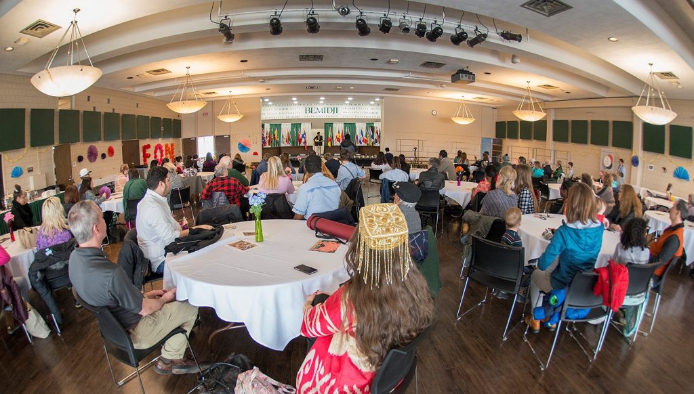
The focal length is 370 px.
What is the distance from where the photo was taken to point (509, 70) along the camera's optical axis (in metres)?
9.00

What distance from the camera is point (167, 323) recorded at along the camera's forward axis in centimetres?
268

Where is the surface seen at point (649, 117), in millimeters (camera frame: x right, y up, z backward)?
(5565, 1464, -6809)

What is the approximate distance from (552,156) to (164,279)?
16516 millimetres

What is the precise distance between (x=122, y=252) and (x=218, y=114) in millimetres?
15299

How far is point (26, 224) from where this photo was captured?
223 inches

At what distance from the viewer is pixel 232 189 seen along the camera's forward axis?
18.4 ft

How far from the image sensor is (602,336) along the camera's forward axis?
323cm

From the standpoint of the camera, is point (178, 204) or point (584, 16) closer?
point (584, 16)

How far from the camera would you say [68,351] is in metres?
3.36

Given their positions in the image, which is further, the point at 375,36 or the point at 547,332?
the point at 375,36

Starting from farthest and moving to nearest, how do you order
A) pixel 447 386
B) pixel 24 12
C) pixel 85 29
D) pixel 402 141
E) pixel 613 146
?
1. pixel 402 141
2. pixel 613 146
3. pixel 85 29
4. pixel 24 12
5. pixel 447 386

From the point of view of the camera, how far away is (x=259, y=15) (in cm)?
553

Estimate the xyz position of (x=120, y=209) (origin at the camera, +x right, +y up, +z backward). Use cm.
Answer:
(-401, -22, -655)

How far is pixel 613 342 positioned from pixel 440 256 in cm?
258

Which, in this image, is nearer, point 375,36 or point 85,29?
point 85,29

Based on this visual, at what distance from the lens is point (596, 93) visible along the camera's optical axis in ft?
36.2

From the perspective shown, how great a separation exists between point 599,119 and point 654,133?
2.48m

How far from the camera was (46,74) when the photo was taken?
173 inches

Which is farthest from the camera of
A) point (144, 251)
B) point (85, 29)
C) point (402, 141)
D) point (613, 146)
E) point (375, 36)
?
point (402, 141)

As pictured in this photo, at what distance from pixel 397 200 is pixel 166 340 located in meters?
2.17

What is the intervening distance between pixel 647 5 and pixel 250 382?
629cm

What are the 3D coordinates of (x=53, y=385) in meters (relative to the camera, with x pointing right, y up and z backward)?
(-2.30, -1.48, -2.90)
